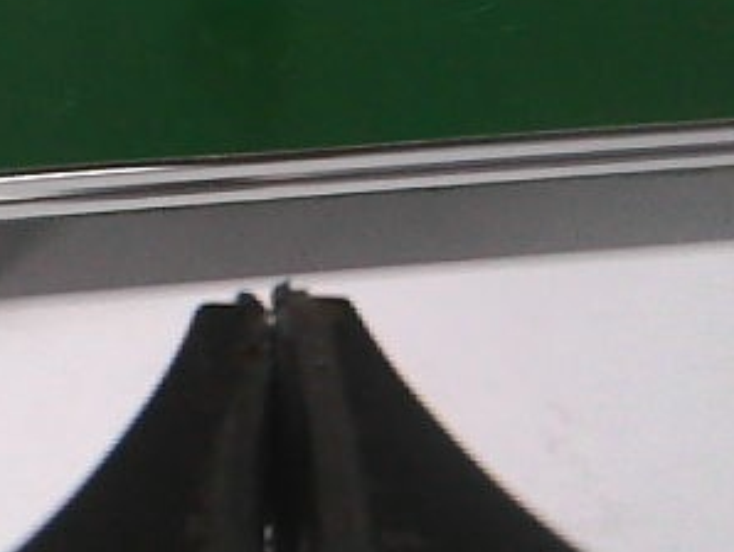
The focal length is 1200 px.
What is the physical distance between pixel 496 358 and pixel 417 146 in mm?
82

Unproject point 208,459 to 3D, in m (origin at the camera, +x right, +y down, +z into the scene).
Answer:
(-0.011, 0.013, 0.088)

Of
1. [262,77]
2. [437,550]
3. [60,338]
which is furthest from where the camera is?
[60,338]

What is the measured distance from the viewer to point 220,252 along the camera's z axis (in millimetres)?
365

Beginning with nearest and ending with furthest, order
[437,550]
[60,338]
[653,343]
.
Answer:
1. [437,550]
2. [60,338]
3. [653,343]

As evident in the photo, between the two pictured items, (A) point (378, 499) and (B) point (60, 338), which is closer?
(A) point (378, 499)

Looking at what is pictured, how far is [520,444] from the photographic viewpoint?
0.351 meters

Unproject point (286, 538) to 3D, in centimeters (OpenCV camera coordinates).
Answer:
(-0.7, 2.2, 10.7)

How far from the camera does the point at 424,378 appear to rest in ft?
1.168

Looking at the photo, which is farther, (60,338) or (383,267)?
(383,267)

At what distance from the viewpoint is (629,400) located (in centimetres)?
36.1

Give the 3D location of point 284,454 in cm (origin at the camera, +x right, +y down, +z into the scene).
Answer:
(-0.7, 1.5, 10.8)

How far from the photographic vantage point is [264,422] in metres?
0.102

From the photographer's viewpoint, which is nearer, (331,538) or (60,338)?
(331,538)

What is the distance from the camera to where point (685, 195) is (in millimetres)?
394

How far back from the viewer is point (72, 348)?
1.135 feet

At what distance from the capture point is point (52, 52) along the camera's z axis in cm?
30.6

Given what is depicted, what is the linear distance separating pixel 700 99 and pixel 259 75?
0.115 meters

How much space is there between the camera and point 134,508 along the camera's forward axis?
81 mm

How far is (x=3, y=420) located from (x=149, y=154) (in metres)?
0.092

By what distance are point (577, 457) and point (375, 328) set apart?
65mm

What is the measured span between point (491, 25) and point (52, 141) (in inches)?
4.78

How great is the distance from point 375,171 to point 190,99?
5.1cm
